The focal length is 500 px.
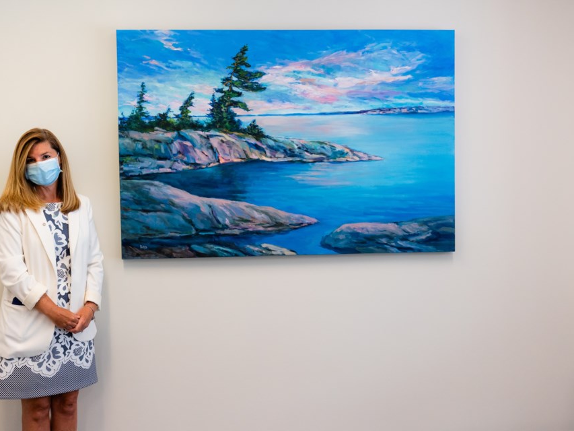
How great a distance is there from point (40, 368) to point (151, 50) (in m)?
1.30

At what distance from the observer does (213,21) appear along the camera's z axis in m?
2.10

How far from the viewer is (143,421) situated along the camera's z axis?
213cm

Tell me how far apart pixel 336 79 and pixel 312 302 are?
0.95 meters

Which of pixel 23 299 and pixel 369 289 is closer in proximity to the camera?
pixel 23 299

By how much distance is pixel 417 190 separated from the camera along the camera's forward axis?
215 cm

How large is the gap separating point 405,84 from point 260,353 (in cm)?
130

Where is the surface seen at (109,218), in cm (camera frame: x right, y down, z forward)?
(-75, 1, 210)

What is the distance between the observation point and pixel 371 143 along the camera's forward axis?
2.15 meters

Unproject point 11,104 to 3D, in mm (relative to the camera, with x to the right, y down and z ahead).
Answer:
(-1128, -457, 2044)

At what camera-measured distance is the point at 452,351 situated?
224cm

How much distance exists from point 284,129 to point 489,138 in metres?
0.90

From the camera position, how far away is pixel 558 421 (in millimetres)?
2288

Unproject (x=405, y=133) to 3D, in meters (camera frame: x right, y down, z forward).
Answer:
(0.50, -0.35, 2.15)

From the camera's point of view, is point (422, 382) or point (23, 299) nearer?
point (23, 299)

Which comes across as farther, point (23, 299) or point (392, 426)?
point (392, 426)

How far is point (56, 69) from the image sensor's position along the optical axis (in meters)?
2.06

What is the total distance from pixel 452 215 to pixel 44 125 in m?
1.75

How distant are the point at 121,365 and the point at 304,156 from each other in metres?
1.17

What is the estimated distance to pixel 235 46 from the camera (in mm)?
2073

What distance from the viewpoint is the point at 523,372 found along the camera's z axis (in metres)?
2.27
